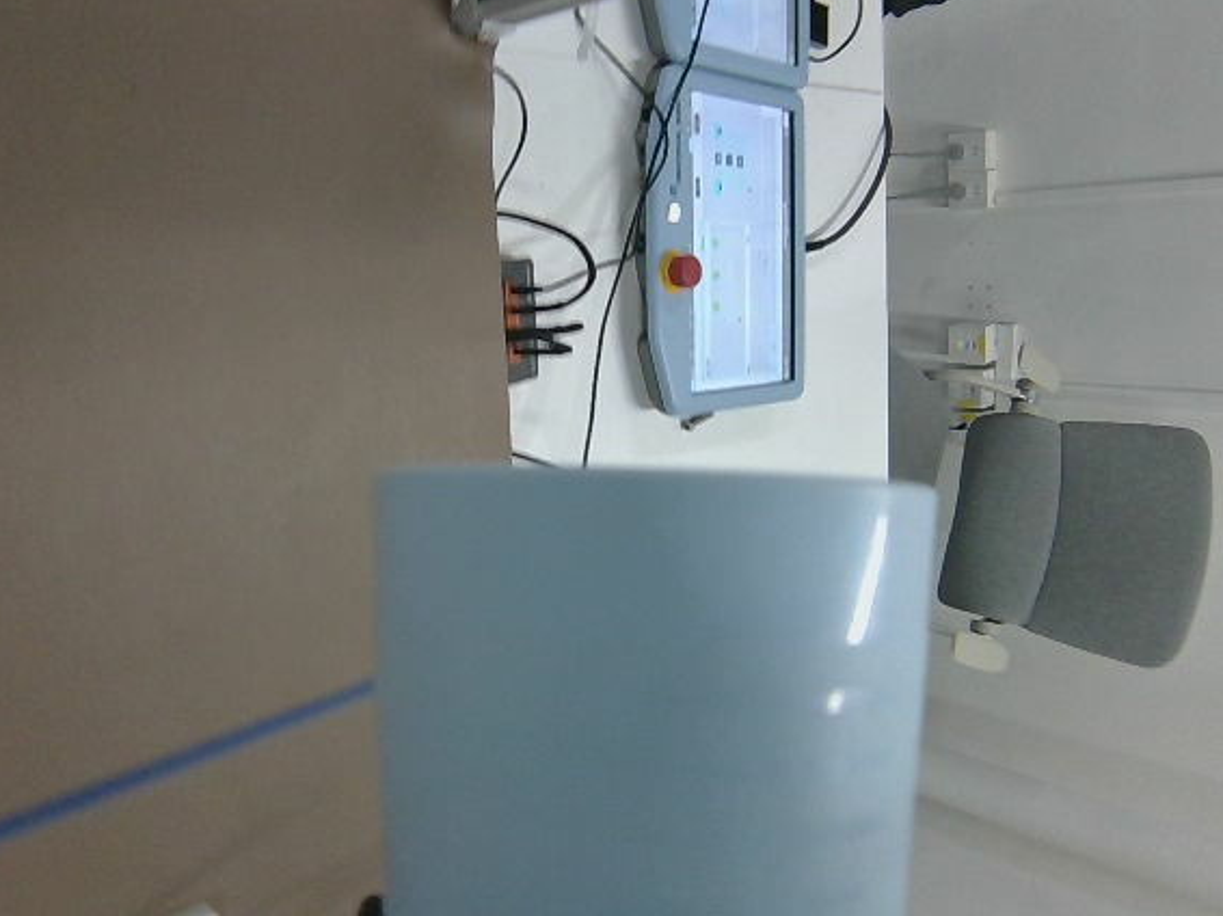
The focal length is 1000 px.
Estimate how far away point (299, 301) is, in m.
0.513
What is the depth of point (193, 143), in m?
0.468
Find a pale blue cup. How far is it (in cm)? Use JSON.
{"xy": [651, 677], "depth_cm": 11.4}
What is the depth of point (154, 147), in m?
0.456
